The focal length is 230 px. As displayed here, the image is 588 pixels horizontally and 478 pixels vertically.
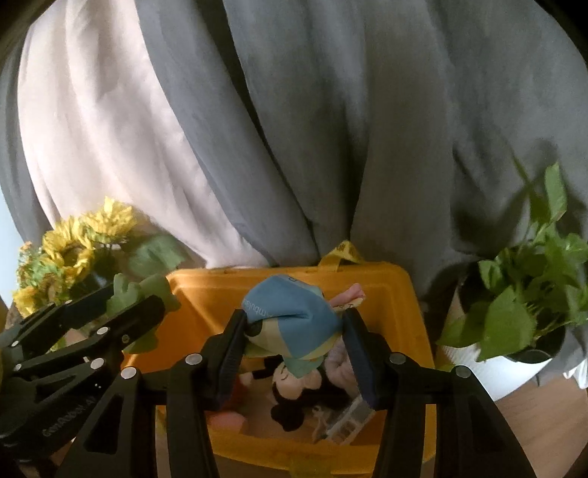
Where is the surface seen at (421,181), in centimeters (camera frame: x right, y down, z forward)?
(11.0, -5.1, 17.5)

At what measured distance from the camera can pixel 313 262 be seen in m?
0.31

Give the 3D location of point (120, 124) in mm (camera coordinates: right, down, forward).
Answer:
(-237, -162, 223)

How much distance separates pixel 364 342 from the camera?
8.4 centimetres

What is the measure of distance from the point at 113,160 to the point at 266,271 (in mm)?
271

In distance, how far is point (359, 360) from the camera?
8.1 centimetres

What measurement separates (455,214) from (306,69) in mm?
263

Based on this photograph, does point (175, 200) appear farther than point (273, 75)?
Yes

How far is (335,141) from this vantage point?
8.86 inches

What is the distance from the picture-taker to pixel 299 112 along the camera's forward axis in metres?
0.20

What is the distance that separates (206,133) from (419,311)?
0.26 meters

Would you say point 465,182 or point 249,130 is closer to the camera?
point 249,130

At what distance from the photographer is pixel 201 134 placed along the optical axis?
8.40 inches

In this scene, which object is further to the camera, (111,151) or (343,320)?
(111,151)

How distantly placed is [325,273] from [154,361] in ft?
0.72

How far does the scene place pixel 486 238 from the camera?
0.24 meters

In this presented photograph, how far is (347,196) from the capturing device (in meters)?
0.26
